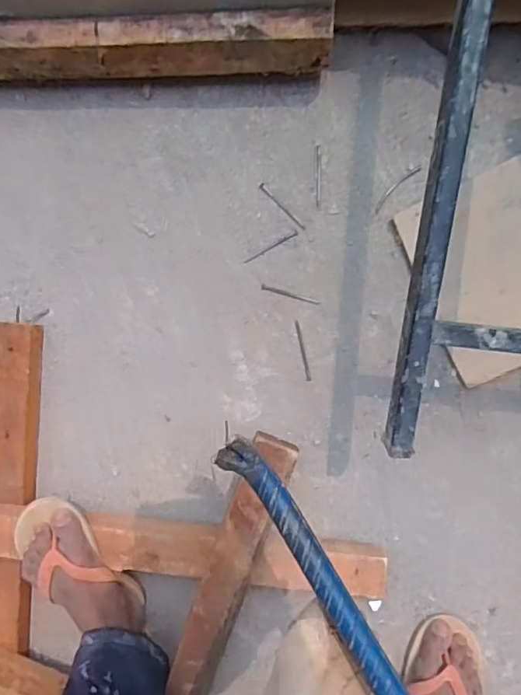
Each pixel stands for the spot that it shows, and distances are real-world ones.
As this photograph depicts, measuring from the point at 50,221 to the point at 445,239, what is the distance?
1.604 ft

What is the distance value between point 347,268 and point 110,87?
378 mm

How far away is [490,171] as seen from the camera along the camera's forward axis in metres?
0.653

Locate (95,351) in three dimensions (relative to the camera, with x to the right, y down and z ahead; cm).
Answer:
(-22.1, 0.6, 70.8)

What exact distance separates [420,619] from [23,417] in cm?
57.9

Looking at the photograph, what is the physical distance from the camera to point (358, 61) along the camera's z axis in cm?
66.0

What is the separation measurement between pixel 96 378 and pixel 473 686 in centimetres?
62.3

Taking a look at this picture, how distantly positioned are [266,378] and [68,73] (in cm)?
44.0

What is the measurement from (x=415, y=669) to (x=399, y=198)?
0.593 meters

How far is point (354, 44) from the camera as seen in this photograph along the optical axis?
0.657m

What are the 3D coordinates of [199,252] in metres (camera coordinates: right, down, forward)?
(-0.079, -0.122, 0.688)

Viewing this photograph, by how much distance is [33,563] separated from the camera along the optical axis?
616 mm

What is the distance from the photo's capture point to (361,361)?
68.8 cm

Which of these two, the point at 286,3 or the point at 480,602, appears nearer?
the point at 286,3

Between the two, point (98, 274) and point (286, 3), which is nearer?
point (286, 3)

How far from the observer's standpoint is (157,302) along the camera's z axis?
69.9 cm

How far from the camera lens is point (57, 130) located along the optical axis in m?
0.684

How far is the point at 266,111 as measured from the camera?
0.669m

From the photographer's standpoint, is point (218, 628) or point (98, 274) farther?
point (98, 274)

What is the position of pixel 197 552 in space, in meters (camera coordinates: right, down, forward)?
(-0.077, 0.253, 0.650)

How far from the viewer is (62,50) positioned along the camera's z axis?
602mm
